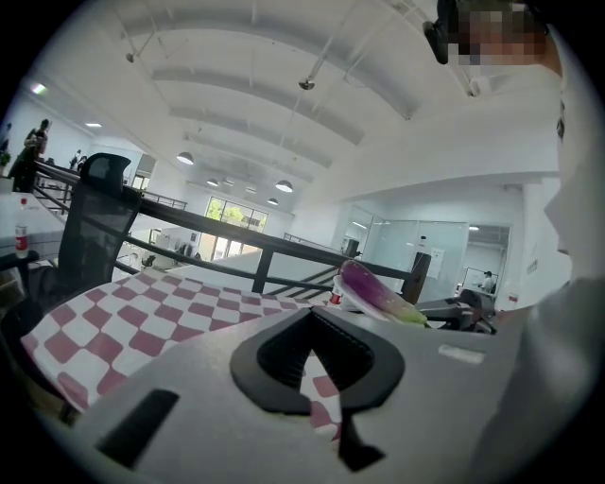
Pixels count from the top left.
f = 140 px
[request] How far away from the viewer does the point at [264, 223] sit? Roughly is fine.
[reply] around 6.1 meters
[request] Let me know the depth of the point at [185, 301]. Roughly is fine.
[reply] around 0.4 meters
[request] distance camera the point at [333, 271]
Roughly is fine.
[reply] around 2.8 meters
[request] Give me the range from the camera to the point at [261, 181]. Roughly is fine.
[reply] around 6.0 meters
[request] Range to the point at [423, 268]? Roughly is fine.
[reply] around 1.4 meters
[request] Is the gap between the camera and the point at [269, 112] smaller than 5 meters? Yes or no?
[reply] yes
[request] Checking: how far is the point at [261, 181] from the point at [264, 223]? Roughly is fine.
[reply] around 1.9 meters
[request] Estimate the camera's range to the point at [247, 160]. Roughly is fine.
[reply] around 5.0 meters
